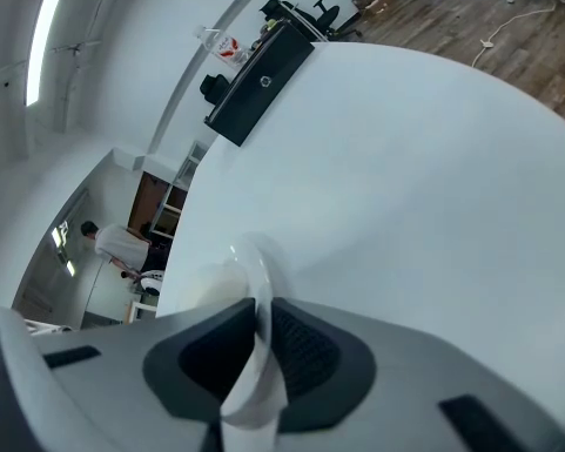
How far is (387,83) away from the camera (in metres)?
0.11

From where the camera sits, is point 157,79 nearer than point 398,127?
No

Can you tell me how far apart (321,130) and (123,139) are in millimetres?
3951

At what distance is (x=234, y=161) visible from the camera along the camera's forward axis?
30.2 centimetres

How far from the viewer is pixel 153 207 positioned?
350.6 centimetres

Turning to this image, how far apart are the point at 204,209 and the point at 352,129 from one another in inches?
11.64

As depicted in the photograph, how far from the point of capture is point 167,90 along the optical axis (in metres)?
1.97

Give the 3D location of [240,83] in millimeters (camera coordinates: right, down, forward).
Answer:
(-65, -238, 238)

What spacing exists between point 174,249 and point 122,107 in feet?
11.30

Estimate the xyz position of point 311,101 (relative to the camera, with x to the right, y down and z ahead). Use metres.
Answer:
(0.038, -0.144, 0.180)

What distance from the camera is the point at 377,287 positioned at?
0.254 feet

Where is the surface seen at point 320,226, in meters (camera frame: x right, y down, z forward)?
(0.024, 0.000, 0.115)

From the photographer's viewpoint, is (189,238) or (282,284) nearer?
(282,284)

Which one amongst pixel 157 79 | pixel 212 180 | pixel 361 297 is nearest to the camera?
pixel 361 297

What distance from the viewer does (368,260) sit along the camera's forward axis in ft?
0.28

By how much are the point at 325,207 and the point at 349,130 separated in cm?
6.5

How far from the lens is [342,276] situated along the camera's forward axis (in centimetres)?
9.2

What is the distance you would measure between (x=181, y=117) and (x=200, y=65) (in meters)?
0.96

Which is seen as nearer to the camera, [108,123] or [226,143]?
[226,143]

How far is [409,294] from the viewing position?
66 mm

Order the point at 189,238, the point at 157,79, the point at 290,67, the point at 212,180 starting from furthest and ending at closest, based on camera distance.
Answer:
the point at 157,79, the point at 212,180, the point at 189,238, the point at 290,67

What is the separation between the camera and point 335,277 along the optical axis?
0.10 m

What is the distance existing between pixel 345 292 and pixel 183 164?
3342 mm
